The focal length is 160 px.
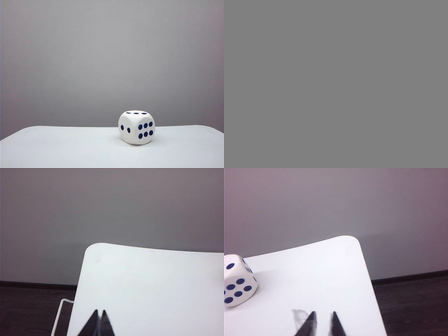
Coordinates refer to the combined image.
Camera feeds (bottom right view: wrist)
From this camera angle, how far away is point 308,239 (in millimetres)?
872

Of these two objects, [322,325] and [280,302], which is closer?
[322,325]

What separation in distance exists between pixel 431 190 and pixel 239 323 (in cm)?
86.8

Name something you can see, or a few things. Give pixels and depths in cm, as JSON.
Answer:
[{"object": "table", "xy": [311, 272], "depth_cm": 39.0}, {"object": "dice", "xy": [236, 280], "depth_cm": 32.1}]

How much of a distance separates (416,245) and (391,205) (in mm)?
336

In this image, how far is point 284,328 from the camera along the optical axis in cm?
29.1

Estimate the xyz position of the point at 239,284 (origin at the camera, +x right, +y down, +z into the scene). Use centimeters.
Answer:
(-20.3, 6.7, 32.7)

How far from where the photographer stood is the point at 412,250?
984mm

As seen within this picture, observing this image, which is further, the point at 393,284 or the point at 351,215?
the point at 393,284

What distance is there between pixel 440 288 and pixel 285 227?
3.676ft

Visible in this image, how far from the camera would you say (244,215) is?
0.764 m

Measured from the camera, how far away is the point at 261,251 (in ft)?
2.988

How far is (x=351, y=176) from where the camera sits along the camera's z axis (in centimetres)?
68.0

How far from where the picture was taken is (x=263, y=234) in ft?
2.760

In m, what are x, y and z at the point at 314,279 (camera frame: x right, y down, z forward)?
(-0.054, 0.065, 0.371)

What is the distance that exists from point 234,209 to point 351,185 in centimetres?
55.3

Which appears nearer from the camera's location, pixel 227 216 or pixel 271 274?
pixel 271 274

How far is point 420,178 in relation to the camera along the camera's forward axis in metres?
0.699
